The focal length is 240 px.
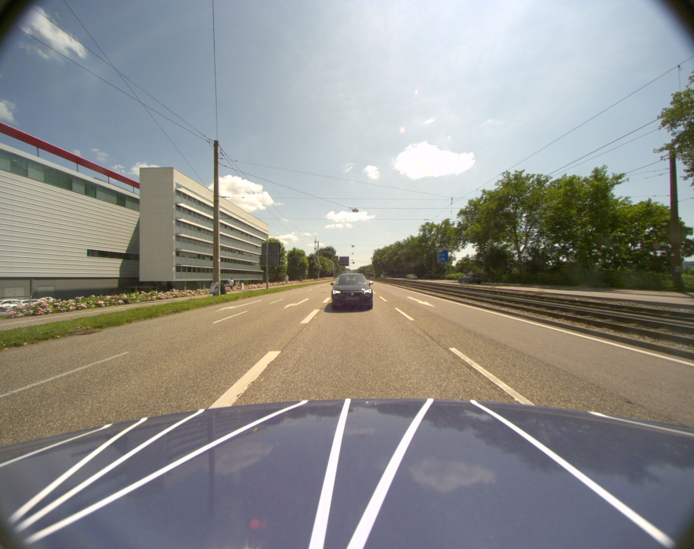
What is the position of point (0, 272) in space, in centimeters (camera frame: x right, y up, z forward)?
(-5515, 69, 3859)

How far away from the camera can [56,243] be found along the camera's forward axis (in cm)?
4584

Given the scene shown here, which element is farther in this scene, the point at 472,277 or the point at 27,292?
the point at 27,292

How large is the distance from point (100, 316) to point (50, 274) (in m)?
57.3

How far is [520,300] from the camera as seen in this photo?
47.7 ft

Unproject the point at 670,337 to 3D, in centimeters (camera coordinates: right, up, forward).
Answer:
(838, -156, 635)

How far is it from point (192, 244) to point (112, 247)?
17082mm

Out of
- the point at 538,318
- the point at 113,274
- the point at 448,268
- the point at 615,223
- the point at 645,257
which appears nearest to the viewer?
the point at 538,318

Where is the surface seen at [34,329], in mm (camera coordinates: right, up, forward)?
(-10356, -1713, 8034)

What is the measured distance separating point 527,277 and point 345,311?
111 feet

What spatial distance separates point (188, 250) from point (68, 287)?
21582 mm

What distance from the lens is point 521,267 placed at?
117ft

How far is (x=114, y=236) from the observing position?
5698 centimetres

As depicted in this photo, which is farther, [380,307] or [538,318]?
[380,307]

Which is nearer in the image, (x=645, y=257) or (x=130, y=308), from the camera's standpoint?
(x=130, y=308)

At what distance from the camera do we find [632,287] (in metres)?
21.6

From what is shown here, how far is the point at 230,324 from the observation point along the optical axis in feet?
29.0

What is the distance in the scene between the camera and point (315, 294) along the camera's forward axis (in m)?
21.7

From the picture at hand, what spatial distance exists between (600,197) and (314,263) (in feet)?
174

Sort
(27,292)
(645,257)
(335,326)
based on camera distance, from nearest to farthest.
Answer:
1. (335,326)
2. (645,257)
3. (27,292)

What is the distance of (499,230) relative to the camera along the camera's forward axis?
111 feet

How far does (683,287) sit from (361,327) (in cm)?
2695

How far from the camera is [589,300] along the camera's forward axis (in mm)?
13018
